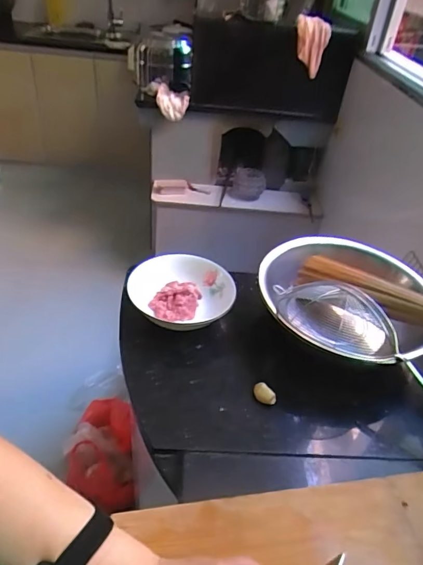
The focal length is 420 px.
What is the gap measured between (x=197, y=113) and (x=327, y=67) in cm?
51.2

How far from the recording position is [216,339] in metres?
0.664

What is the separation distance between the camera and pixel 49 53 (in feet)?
7.381

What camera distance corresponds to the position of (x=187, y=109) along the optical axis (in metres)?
1.620

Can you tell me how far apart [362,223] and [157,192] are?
861 mm

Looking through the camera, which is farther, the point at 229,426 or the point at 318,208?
the point at 318,208

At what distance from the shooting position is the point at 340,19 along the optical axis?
4.634ft

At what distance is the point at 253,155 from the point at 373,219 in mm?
563

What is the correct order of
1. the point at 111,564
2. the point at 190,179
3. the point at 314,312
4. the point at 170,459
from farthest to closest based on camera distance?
1. the point at 190,179
2. the point at 314,312
3. the point at 170,459
4. the point at 111,564

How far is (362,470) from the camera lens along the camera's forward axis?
0.516 meters

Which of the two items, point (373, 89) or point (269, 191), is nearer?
point (373, 89)

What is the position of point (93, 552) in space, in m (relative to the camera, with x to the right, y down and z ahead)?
(-0.094, 0.216, 0.334)

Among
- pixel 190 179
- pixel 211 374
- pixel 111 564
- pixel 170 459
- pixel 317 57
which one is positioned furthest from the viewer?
pixel 190 179

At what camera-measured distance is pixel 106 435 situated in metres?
1.330

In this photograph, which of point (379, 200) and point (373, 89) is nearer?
point (373, 89)

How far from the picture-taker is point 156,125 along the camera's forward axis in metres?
1.699

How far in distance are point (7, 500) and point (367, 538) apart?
0.356m

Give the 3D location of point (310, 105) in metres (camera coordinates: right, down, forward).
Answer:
(0.382, -0.682, 1.604)

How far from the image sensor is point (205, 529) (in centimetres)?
43.1

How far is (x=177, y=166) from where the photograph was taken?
6.011ft

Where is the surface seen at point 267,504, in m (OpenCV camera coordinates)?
(0.061, 0.244, 0.457)

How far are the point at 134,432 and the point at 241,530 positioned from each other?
0.881m

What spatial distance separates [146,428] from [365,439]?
11.32 inches
